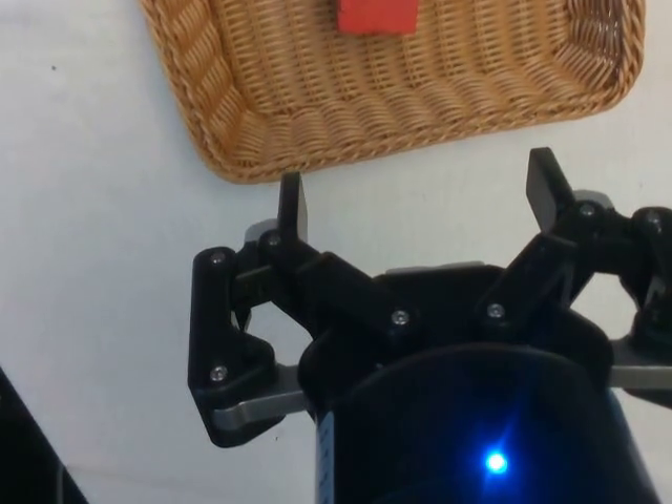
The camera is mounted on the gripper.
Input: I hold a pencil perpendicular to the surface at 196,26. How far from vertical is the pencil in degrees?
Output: 72°
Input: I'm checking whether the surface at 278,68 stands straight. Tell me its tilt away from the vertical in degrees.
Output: 84°
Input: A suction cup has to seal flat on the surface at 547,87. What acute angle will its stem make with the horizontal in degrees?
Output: 16°
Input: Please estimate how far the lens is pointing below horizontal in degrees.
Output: 59°
